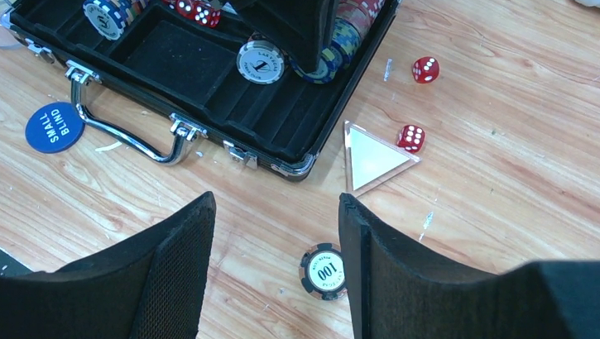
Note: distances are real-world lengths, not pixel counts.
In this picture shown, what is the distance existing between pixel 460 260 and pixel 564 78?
21.0 cm

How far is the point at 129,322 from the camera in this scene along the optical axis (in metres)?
0.070

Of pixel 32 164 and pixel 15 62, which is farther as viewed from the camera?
pixel 15 62

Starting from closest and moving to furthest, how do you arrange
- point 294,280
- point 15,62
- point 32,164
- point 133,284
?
1. point 133,284
2. point 294,280
3. point 32,164
4. point 15,62

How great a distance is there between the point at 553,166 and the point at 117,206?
360 millimetres

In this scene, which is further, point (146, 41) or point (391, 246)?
point (146, 41)

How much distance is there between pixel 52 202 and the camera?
275 millimetres

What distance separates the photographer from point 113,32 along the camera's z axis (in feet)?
1.005

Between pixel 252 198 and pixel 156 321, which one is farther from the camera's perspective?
pixel 252 198

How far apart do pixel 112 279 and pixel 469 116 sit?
320mm

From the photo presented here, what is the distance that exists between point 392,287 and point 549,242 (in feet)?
0.903

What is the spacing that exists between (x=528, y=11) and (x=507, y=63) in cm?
7.5

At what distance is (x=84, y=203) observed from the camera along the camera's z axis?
0.276 m

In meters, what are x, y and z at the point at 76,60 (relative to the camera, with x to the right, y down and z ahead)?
(-0.181, -0.088, 0.279)

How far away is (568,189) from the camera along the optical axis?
0.973ft

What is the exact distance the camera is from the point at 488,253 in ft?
0.904

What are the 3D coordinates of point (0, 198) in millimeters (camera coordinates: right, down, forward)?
(-237, 23, 274)

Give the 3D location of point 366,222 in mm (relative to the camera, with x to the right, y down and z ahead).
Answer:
(20, 16, 111)

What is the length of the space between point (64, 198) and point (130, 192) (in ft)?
0.168

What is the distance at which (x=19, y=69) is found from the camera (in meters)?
0.315

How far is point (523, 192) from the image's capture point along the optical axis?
11.58 inches

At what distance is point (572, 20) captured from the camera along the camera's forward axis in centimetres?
36.0

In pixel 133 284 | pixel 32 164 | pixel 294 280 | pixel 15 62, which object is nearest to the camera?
pixel 133 284
